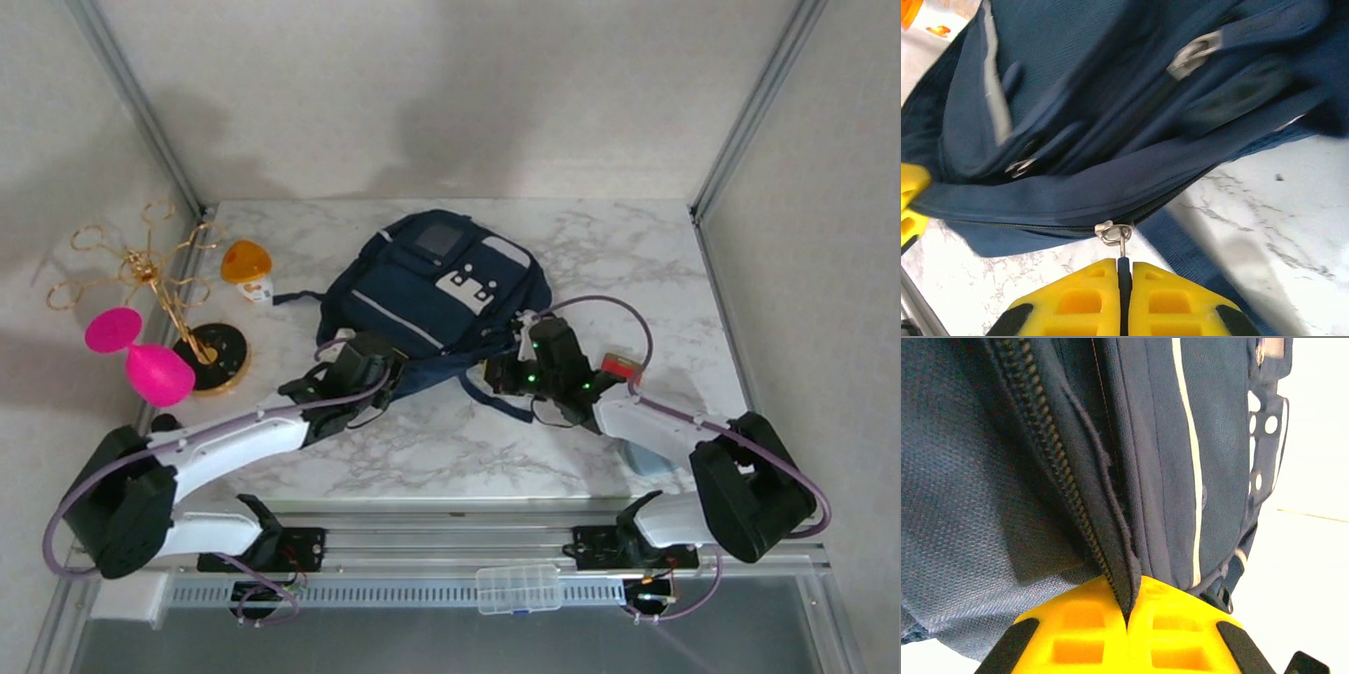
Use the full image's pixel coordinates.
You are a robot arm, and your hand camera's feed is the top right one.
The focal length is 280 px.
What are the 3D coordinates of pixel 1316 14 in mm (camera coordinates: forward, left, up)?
(90, -63, 52)

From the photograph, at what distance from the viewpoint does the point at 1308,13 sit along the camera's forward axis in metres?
0.09

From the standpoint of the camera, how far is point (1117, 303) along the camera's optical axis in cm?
6.4

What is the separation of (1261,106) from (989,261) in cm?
32.7

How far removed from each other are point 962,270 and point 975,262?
0.04 meters

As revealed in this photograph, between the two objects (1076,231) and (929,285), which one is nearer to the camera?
(1076,231)

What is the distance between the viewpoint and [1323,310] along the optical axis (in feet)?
0.42

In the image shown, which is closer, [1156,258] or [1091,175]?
[1091,175]

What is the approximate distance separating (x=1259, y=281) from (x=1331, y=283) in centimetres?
3.2

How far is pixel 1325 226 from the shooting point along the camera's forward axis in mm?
133

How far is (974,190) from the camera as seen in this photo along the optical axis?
0.14m

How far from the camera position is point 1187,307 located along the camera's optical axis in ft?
0.22

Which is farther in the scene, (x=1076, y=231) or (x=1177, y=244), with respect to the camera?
(x=1177, y=244)

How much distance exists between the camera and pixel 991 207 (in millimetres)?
122

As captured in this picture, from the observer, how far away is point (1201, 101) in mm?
102

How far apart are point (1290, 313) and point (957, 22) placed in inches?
20.68

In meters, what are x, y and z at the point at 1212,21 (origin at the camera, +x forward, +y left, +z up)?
(0.106, -0.034, 0.058)
